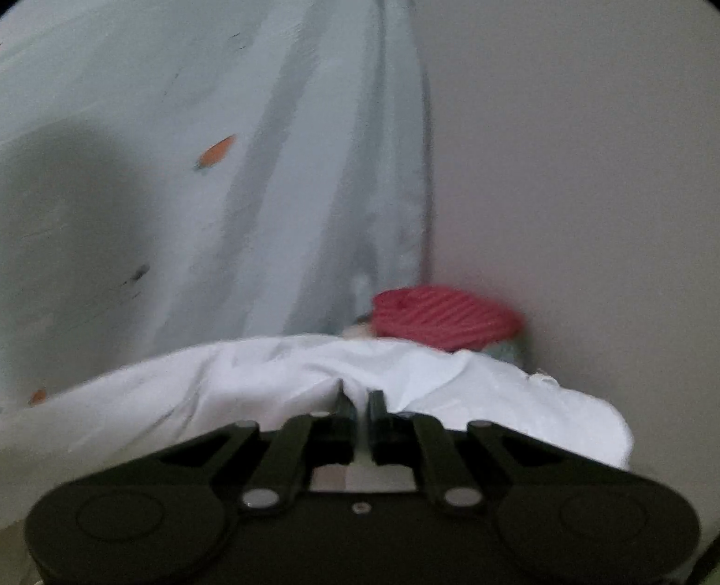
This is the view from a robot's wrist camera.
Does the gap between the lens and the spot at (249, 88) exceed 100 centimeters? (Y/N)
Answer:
N.
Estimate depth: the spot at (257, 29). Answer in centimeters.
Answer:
Roughly 42.5 centimeters from the viewpoint.
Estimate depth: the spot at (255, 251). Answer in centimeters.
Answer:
Its depth is about 50.2 centimeters.
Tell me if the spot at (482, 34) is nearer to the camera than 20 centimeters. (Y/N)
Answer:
N.
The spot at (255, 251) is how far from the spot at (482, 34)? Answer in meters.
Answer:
About 0.510 meters apart.
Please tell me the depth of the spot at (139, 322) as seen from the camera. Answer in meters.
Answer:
Approximately 0.424 meters.
